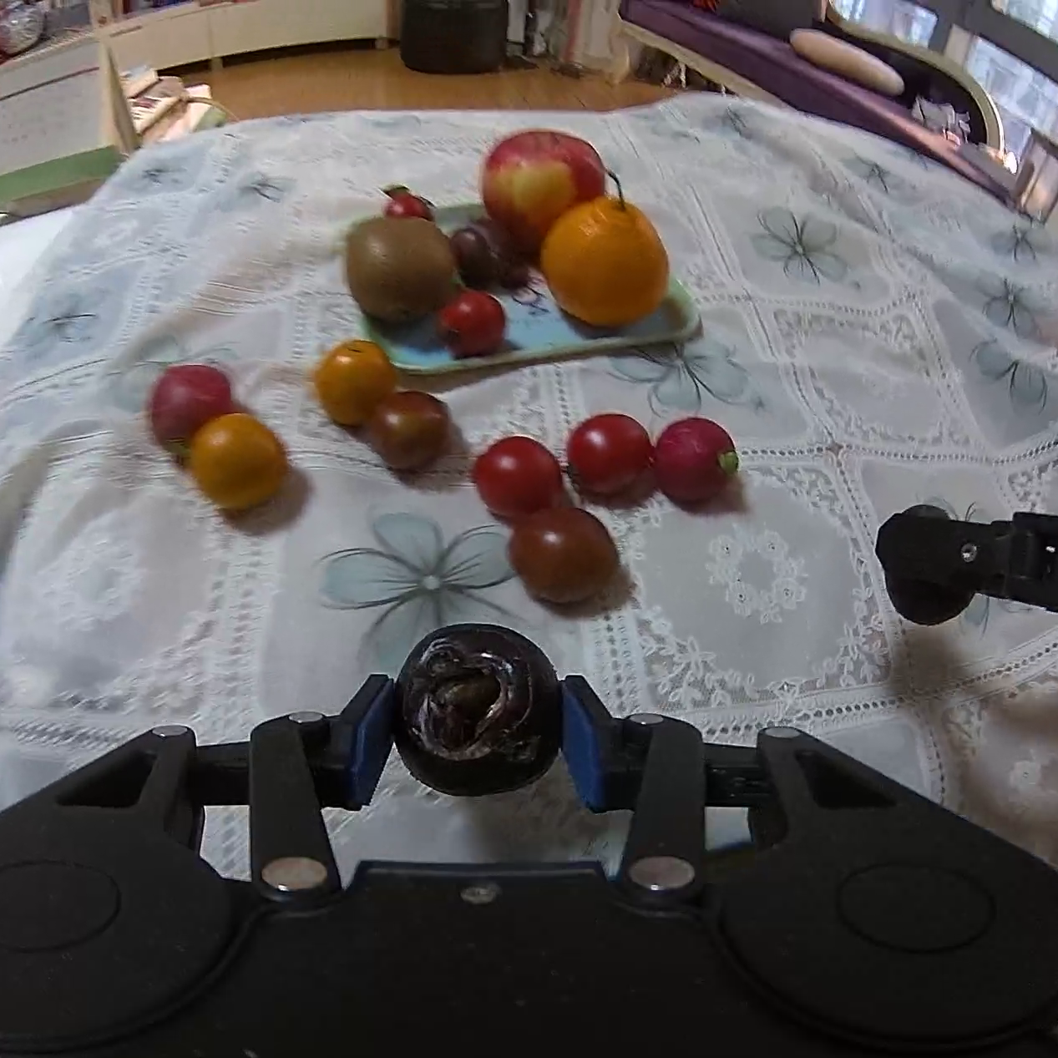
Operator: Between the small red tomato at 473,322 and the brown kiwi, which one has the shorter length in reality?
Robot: The small red tomato
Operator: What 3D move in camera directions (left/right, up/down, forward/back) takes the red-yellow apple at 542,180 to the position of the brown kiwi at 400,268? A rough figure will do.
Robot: 7 cm to the left; 6 cm down; 2 cm back
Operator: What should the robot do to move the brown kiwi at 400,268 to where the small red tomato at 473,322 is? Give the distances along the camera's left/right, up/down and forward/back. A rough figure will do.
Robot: 4 cm to the right; 3 cm down; 0 cm back
